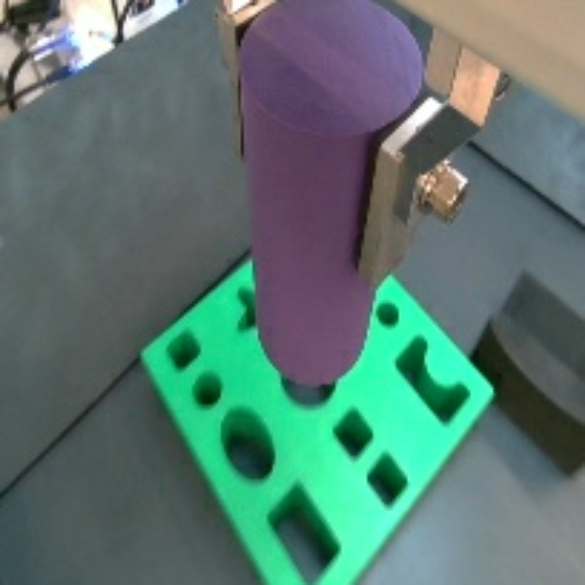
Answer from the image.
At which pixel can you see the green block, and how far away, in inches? (319, 445), 14.8 inches
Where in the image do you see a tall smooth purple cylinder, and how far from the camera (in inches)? (314, 187), 4.6 inches
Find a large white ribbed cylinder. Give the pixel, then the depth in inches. not in view
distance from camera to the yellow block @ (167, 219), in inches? no yellow block in view
